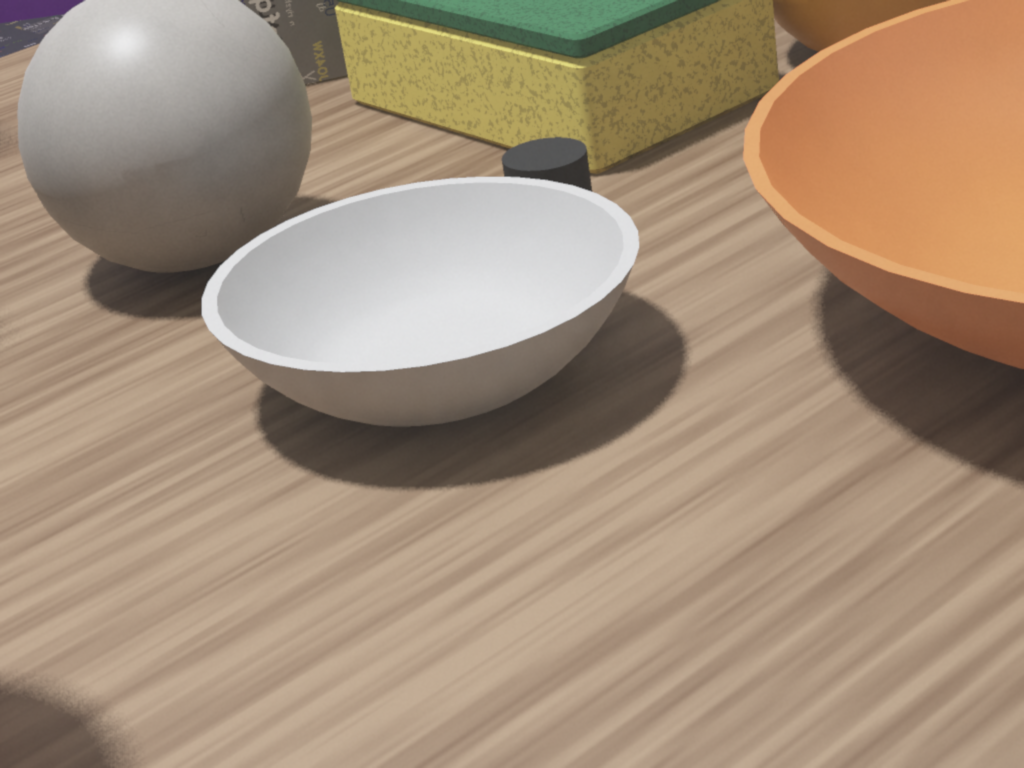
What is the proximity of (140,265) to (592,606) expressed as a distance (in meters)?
0.171

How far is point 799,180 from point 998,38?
0.079 metres

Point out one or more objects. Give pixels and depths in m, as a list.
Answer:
- bowl (424, 296): 0.407 m

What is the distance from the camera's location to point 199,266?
17.31 inches

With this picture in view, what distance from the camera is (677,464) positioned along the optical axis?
1.129 ft

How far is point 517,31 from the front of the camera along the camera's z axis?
18.35 inches

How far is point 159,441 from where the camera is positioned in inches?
14.94

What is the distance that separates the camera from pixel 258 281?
0.393 meters

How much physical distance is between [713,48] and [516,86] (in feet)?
0.165

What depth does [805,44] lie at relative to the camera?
50.8 cm

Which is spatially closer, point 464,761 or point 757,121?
point 464,761

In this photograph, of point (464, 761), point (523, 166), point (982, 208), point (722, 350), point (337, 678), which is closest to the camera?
point (464, 761)

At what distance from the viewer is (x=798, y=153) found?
388 mm

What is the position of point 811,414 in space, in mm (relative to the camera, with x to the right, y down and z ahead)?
(55, 6, 353)

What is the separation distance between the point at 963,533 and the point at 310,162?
0.799 ft

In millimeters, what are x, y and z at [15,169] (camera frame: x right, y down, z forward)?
(-137, -59, 532)

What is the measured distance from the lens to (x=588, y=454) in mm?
352

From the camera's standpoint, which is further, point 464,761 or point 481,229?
point 481,229
